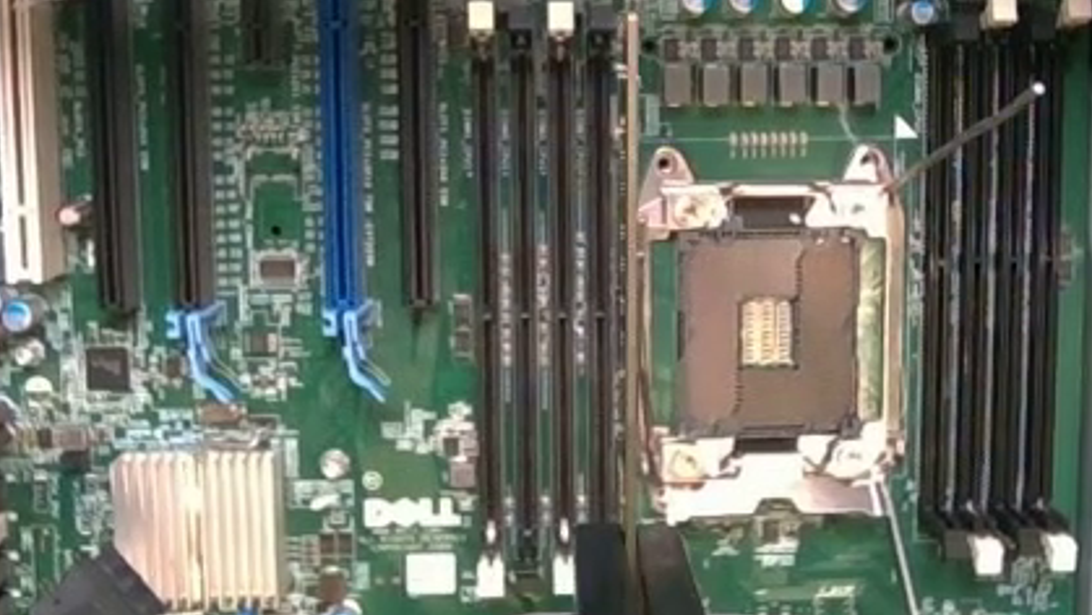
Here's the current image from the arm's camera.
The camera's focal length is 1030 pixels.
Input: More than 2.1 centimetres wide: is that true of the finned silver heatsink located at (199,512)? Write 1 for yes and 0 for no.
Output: 1
